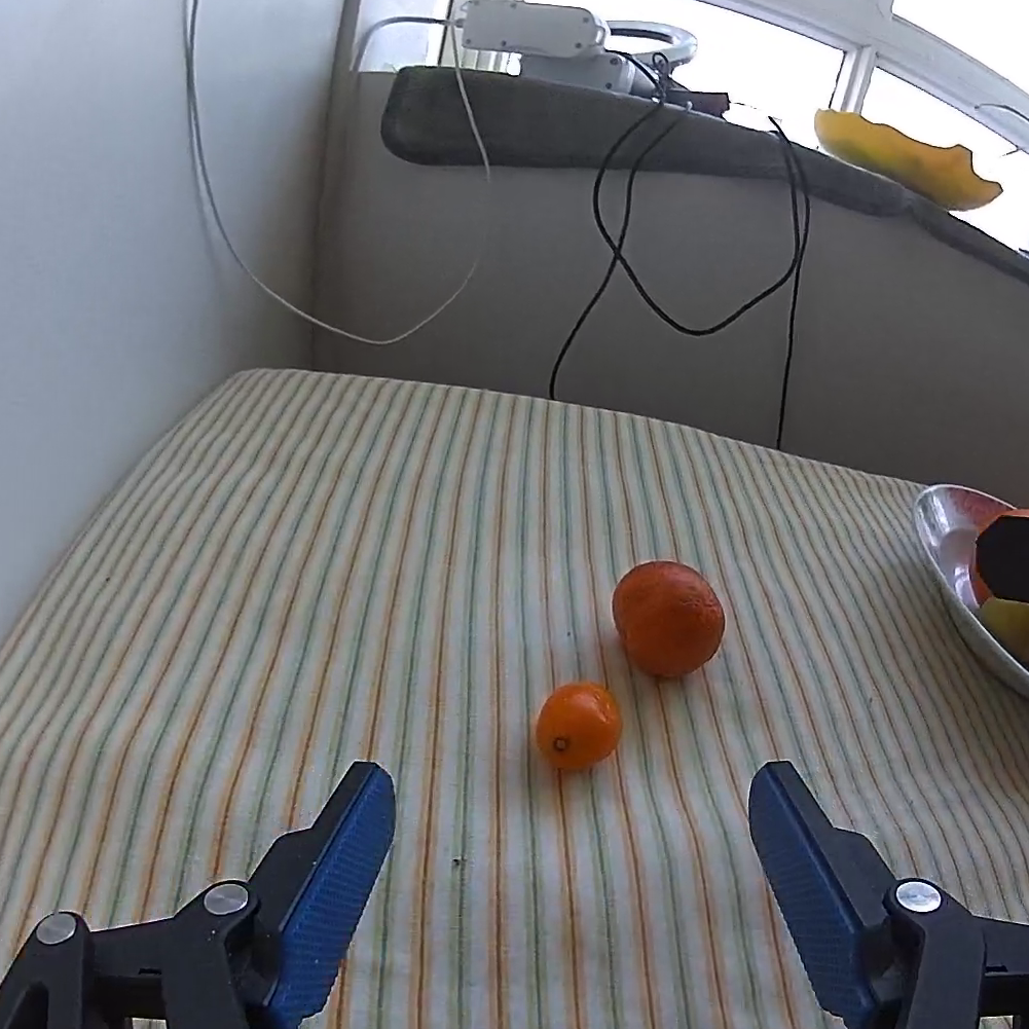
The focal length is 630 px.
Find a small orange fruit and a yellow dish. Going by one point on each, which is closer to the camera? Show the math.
Small orange fruit: pixel (576, 728), depth: about 16.7 cm
Yellow dish: pixel (935, 171), depth: about 36.8 cm
Depths: 16.7 < 36.8
Closer: small orange fruit
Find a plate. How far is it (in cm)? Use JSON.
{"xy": [953, 514], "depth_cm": 29.8}
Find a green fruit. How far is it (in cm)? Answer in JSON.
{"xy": [1016, 625], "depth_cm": 21.1}
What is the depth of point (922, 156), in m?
0.362
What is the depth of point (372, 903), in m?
0.134
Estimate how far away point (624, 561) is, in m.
0.251
